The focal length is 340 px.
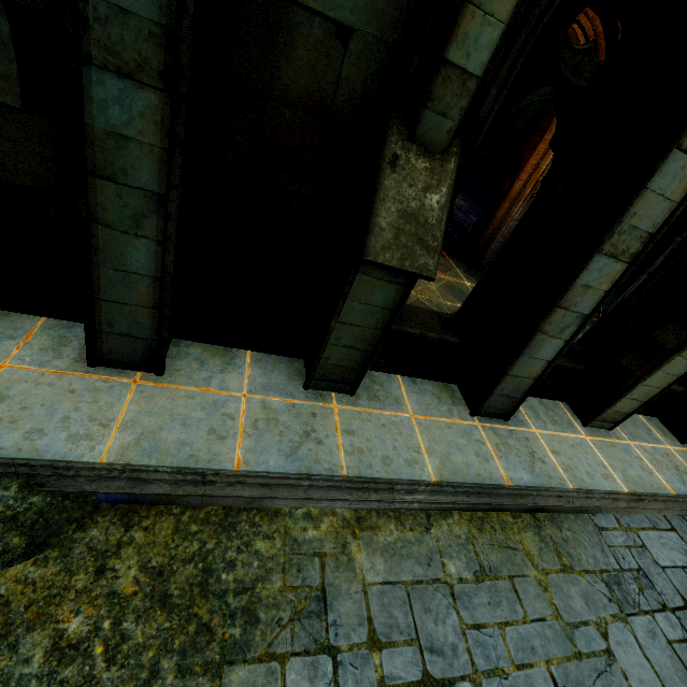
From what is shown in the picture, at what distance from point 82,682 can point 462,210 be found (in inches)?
602

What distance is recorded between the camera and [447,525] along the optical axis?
397cm

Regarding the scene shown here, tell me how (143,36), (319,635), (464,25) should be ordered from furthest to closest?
(319,635)
(464,25)
(143,36)

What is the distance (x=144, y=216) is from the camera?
288 centimetres

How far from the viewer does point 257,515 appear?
3.34m

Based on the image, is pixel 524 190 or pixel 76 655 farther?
pixel 524 190

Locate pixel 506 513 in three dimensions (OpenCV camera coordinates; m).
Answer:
(2.09, 2.18, 4.39)

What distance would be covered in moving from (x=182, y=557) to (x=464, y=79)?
4.60 m

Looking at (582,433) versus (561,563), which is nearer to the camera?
(561,563)

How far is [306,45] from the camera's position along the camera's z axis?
276 cm

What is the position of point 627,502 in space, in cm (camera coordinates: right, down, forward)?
(431, 241, 520)

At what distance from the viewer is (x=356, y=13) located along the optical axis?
2671 mm

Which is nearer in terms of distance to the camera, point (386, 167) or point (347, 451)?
point (386, 167)

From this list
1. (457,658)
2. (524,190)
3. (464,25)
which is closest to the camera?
(464,25)

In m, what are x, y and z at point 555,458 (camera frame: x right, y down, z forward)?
(3.13, 1.70, 5.07)

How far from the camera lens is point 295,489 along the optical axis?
356 cm

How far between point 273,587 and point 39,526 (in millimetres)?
1925

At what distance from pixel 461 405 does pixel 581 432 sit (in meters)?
2.36

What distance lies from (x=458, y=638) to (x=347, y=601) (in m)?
1.10

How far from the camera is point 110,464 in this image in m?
2.99

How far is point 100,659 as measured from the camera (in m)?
2.32

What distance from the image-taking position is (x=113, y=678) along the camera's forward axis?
227 centimetres

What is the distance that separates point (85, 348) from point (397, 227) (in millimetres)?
3511
